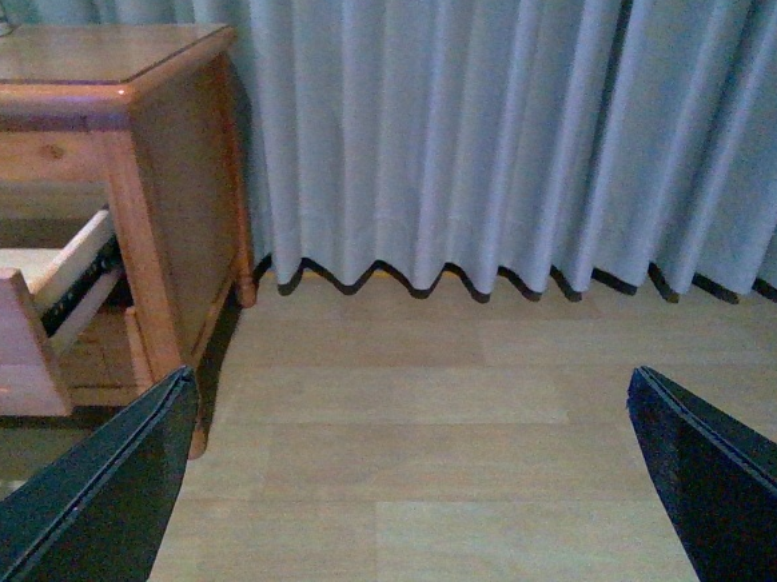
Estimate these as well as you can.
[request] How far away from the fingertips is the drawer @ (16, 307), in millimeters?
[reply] 400 millimeters
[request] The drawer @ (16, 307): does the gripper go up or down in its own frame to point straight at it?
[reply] down
